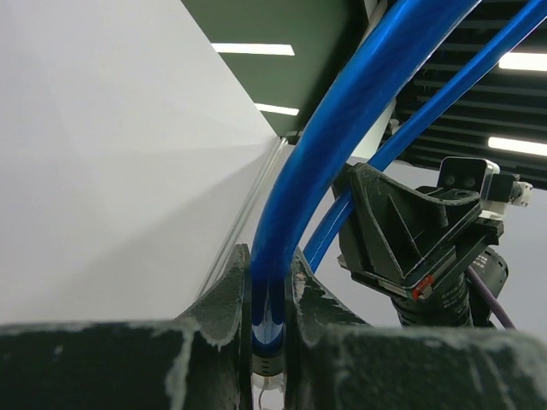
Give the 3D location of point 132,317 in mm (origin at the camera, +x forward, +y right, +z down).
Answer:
(947, -364, 289)

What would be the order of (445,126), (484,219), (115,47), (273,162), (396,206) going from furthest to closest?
(445,126), (273,162), (115,47), (484,219), (396,206)

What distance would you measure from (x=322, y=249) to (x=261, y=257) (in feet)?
0.375

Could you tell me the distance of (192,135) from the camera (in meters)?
0.970

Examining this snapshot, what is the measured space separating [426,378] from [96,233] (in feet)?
2.872

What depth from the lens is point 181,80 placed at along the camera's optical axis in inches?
35.26

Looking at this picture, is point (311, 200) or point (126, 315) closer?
point (311, 200)

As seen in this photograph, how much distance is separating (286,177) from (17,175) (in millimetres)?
730

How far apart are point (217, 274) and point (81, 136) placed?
59.1 centimetres

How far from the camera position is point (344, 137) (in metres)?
0.082

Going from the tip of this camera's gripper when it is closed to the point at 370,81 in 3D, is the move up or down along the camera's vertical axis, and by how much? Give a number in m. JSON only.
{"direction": "up", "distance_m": 0.045}

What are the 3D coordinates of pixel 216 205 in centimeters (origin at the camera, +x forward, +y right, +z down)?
(111.4, -17.1, 0.1)

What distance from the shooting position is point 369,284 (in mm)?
264

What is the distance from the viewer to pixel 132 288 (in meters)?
0.928

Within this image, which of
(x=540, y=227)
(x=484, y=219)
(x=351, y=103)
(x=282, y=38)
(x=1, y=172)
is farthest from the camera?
(x=282, y=38)

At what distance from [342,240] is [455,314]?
11.0cm

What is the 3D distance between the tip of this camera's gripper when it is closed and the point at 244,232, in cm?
106.8

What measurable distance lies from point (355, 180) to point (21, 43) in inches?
26.04

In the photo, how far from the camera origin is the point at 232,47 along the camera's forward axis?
2.359m

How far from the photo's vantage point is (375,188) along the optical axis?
23.0 cm

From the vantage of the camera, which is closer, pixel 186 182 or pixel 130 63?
pixel 130 63

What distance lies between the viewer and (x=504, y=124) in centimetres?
255.4

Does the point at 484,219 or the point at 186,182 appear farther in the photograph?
the point at 186,182

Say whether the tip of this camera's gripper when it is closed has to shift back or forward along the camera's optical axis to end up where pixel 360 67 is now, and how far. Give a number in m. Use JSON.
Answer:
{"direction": "back", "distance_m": 0.073}

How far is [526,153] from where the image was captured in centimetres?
268.0

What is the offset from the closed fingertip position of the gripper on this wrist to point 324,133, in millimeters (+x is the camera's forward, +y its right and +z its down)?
(-67, 12, -35)

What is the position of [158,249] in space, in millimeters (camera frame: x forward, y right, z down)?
(967, -301, 118)
